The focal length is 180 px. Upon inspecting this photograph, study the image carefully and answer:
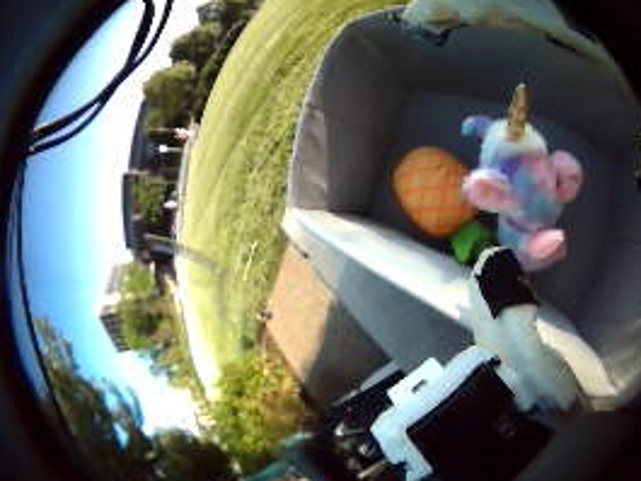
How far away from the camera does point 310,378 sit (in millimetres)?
1365

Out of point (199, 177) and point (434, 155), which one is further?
point (199, 177)

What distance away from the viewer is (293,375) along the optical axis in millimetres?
1568

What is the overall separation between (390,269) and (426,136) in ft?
0.702

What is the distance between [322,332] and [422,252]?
4.049 ft

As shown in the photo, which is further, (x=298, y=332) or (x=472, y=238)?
(x=298, y=332)

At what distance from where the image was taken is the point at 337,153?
0.201 meters

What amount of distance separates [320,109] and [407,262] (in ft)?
0.566

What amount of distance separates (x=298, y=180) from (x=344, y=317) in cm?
102.5

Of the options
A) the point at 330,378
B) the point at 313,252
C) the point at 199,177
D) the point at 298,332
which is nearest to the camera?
the point at 313,252

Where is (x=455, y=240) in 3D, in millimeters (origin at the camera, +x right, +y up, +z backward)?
(135, 2, -155)

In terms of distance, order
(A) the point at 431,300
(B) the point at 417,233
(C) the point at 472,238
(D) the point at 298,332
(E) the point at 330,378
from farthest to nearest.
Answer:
(D) the point at 298,332
(E) the point at 330,378
(B) the point at 417,233
(C) the point at 472,238
(A) the point at 431,300

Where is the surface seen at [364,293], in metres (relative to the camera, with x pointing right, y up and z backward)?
(0.078, -0.097, -0.317)

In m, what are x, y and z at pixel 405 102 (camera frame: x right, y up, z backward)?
(0.118, 0.210, -0.217)

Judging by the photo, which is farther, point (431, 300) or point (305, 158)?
point (305, 158)

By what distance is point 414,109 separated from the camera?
215 millimetres

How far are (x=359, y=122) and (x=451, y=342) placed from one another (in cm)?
32.5

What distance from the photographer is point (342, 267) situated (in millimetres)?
353

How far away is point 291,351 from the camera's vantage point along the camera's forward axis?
155.0 cm

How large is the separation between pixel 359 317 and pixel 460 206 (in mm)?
270

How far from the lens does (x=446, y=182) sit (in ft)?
0.459

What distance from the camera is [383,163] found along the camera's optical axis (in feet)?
0.813

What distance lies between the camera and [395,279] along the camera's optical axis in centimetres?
10.6
